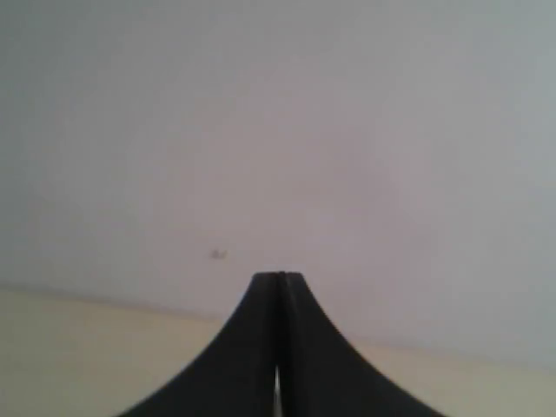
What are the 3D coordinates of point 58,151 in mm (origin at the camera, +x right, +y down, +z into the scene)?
(-267, -46, 529)

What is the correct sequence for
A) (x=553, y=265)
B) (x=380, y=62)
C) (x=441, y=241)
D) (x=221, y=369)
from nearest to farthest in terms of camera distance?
(x=221, y=369) < (x=380, y=62) < (x=441, y=241) < (x=553, y=265)

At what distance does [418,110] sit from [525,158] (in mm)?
208

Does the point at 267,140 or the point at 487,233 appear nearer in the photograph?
the point at 267,140

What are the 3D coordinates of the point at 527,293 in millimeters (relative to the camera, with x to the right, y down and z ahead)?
(464, 192, 799)

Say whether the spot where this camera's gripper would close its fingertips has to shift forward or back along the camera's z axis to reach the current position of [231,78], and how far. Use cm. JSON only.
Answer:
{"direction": "forward", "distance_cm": 40.8}

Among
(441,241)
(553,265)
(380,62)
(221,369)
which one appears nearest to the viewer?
(221,369)

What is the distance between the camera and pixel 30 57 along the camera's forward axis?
0.479 metres

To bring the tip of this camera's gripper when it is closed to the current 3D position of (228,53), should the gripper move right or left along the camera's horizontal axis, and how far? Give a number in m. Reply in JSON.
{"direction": "left", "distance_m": 0.060}

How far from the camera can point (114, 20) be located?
0.477 meters

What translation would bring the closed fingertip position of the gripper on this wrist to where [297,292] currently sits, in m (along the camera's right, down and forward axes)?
(0.003, -0.007, -0.018)

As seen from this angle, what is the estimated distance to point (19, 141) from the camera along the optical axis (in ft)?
1.689

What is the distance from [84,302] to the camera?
2.026 ft

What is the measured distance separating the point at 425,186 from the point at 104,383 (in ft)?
1.660

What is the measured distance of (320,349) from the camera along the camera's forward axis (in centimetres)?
7.8

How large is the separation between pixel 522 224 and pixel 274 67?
50.1 cm

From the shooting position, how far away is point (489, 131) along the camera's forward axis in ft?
2.069

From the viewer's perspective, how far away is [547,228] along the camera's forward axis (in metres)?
0.735

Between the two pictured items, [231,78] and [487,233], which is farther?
[487,233]

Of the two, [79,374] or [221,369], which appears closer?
[221,369]

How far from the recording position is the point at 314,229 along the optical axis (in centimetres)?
64.9

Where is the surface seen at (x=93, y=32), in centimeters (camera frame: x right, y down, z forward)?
(-20.3, -17.4, 47.9)

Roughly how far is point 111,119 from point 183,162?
3.97 inches

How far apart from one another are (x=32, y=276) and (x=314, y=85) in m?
0.465

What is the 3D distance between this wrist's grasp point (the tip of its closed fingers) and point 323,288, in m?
0.604

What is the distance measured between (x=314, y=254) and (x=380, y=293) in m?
0.153

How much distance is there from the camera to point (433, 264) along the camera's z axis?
724 mm
